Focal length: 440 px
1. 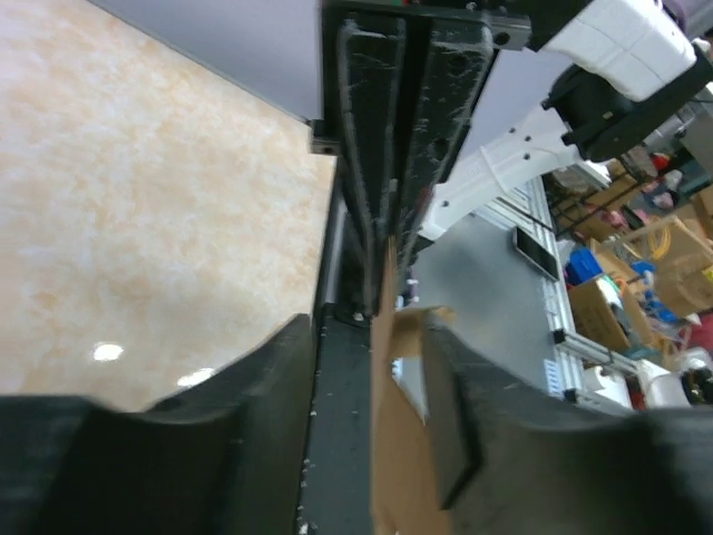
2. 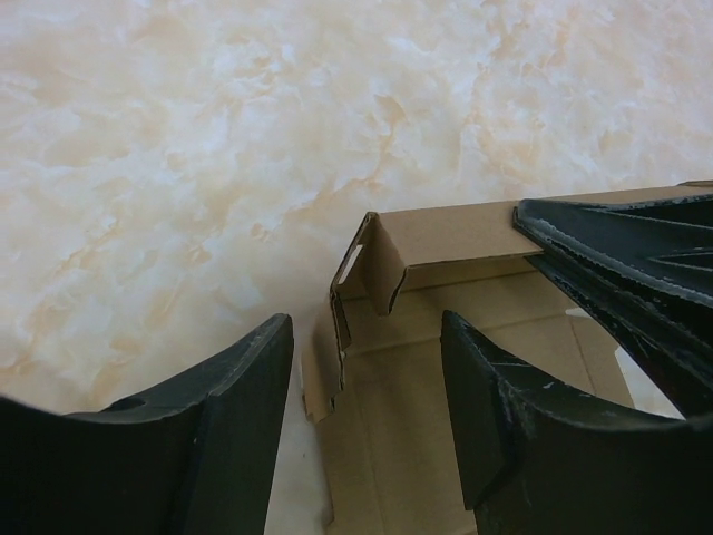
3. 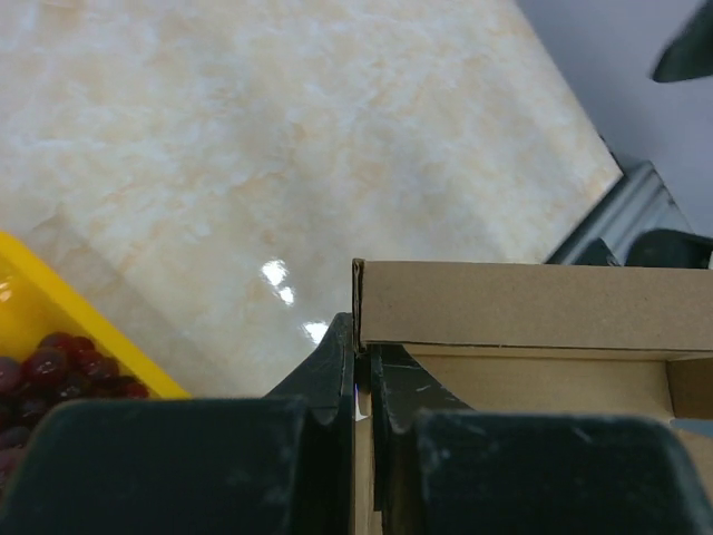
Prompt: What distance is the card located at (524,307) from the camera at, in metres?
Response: 0.106 m

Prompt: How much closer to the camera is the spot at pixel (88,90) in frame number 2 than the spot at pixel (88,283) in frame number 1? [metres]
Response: 0.234 m

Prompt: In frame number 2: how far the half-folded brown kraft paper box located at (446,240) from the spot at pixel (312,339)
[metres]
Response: 0.087 m

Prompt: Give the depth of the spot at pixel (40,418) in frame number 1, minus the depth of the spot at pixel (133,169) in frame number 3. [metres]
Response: -0.310 m

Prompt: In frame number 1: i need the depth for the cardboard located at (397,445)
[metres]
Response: 0.154 m

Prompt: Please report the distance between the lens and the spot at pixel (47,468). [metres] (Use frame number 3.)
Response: 0.031 m

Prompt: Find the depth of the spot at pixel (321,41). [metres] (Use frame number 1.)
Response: 0.165 m

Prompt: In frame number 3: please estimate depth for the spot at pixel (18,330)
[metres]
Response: 0.288 m

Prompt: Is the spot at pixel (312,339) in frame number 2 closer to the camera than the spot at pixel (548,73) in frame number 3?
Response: yes

